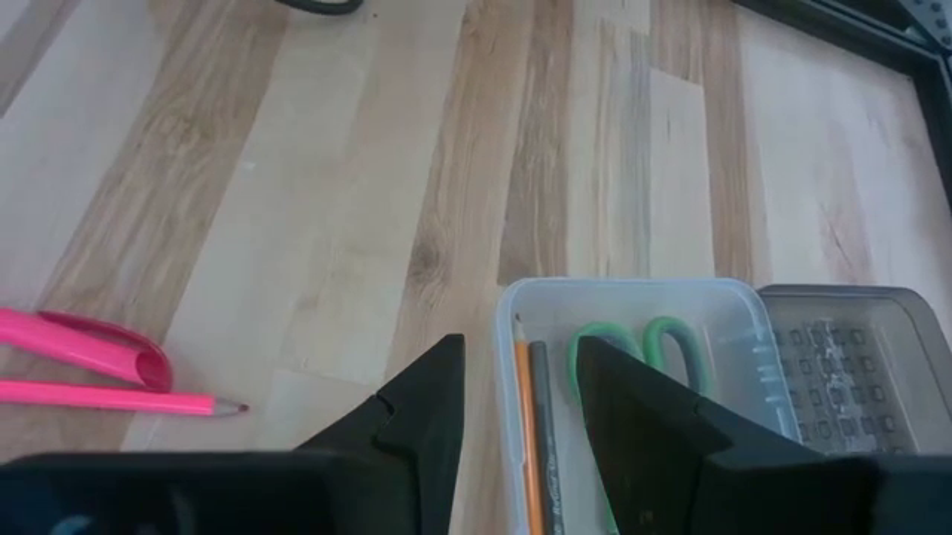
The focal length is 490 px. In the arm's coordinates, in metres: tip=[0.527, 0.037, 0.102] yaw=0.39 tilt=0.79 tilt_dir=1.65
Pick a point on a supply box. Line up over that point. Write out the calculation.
Supply box: pixel (744, 335)
Going straight down, the gripper lands at: (425, 407)
Offset right in the image ≈ 0.149 m
Offset up in the image ≈ 0.036 m
Image right, in the arm's axes = (cos(yaw), sin(yaw)) = (cos(0.39), sin(0.39)) = (0.925, 0.380)
Image up, in the arm's axes = (-sin(yaw), cos(yaw)) = (-0.380, 0.925)
Move = offset right × image right + offset up × image up = 0.149 × (0.925, 0.380) + 0.036 × (-0.380, 0.925) = (0.124, 0.090) m
Goal = tip + move = (0.527, 0.037) + (0.124, 0.090) = (0.651, 0.127) m
Distance to move = √(0.124² + 0.090²) = 0.153 m
Lined up to begin with (within 0.02 m)? 0.153 ≥ 0.02, so no
